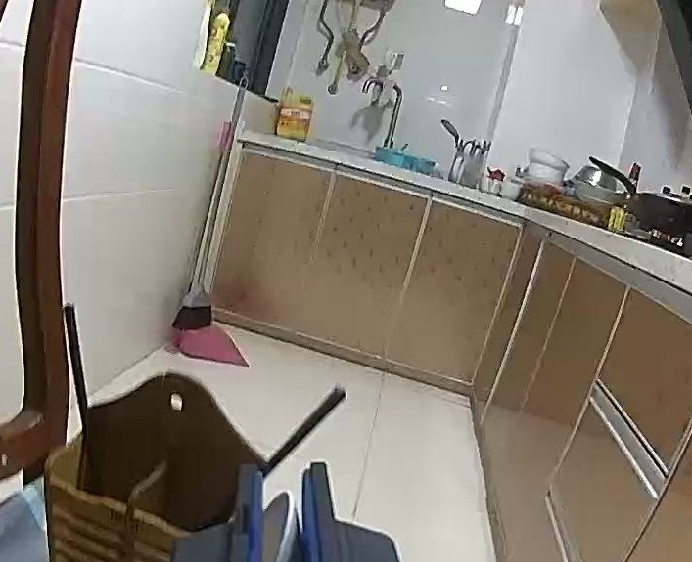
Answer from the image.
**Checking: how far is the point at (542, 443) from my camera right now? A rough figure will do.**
The point at (542, 443) sits 129 cm from the camera.

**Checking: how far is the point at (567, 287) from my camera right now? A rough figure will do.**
The point at (567, 287) sits 148 cm from the camera.

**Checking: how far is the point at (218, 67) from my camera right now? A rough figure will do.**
The point at (218, 67) sits 192 cm from the camera.

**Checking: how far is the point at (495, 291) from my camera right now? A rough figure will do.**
The point at (495, 291) sits 229 cm from the camera.

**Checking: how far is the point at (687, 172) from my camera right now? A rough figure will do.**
The point at (687, 172) sits 190 cm from the camera.

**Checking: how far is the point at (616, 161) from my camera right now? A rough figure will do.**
The point at (616, 161) sits 234 cm from the camera.

